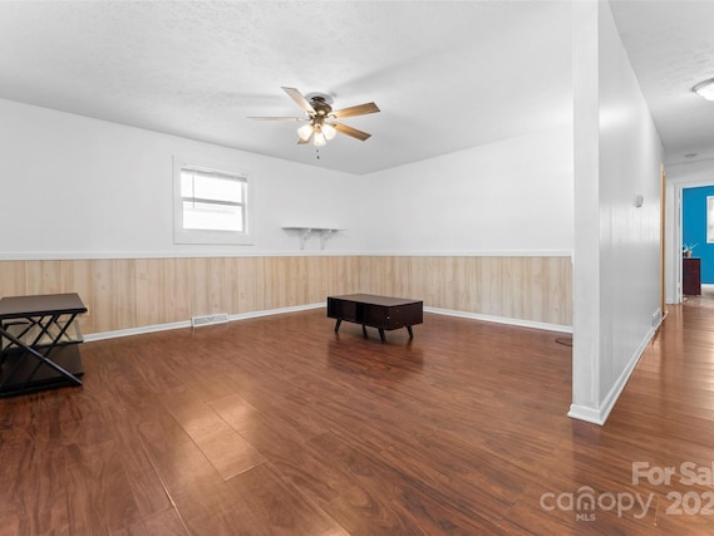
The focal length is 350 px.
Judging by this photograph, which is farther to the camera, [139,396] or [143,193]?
[143,193]

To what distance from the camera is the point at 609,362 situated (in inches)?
86.1

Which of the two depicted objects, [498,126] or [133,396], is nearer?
[133,396]

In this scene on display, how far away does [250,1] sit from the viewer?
7.10 ft

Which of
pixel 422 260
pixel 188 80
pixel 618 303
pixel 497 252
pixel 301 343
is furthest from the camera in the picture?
pixel 422 260

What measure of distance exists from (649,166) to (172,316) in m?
6.00

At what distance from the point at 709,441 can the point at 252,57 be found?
3.81m

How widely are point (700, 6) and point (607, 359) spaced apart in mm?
2335

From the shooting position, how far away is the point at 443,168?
5.63 meters

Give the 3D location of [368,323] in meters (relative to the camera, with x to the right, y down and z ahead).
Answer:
(0.13, 0.63, 3.96)

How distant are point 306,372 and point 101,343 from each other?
2.64 m

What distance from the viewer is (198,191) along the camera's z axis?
4.97m

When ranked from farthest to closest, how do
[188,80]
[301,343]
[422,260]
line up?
[422,260], [301,343], [188,80]

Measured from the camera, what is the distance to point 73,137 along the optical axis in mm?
3941

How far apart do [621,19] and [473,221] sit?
3133 mm

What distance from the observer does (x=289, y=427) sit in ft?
6.45

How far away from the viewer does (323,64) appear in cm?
286

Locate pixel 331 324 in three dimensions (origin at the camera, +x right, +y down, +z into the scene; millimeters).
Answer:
(-354, 796, 4883)

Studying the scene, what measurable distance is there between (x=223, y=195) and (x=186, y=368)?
2.98 m

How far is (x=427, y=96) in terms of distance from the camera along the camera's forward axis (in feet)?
11.4

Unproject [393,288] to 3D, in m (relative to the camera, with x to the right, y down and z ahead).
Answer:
(0.68, 0.37, 6.47)

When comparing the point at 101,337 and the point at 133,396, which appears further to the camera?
the point at 101,337

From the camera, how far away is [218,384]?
2.64 meters
